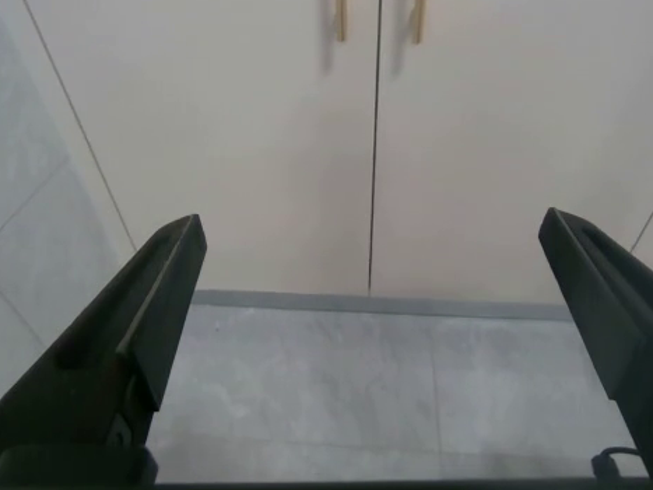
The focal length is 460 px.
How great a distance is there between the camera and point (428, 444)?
0.712 metres

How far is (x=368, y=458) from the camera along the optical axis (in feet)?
2.299

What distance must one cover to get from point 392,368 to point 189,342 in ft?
1.268

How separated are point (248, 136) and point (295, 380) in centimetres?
43.6

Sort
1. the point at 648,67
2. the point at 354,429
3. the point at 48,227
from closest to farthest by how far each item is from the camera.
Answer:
the point at 648,67
the point at 48,227
the point at 354,429

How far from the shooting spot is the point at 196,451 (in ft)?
2.371

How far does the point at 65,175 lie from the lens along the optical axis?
2.094 feet

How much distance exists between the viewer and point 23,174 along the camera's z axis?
56.5cm

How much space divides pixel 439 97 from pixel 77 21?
0.423m

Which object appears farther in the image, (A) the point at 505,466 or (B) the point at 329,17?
(A) the point at 505,466

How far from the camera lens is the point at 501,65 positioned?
50.5cm

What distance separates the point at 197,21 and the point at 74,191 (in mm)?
314

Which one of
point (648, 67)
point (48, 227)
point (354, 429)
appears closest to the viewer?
point (648, 67)

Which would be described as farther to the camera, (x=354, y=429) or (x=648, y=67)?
(x=354, y=429)

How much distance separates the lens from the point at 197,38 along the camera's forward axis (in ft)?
1.707

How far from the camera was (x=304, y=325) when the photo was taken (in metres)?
0.894

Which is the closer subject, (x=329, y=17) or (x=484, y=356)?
(x=329, y=17)

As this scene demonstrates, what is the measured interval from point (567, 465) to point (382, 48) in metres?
0.655

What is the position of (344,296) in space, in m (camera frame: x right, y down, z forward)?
(0.033, 0.091, 0.805)

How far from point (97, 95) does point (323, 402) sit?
0.571 m

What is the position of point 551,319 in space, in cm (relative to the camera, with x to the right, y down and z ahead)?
(44.0, 14.7, 86.9)

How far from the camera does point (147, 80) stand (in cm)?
56.0

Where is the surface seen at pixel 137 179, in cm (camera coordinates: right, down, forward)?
(-27.1, -9.3, 66.7)
